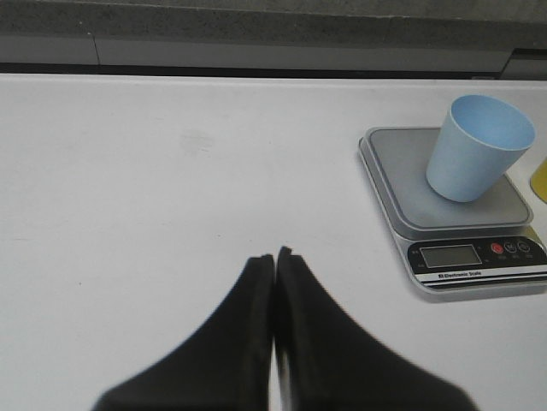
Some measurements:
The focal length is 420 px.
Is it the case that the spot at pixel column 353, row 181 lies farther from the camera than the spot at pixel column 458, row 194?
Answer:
yep
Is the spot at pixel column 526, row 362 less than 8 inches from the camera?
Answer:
nope
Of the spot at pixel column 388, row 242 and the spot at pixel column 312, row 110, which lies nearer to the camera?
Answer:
the spot at pixel column 388, row 242
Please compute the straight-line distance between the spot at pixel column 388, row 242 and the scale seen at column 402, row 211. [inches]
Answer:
1.5 inches
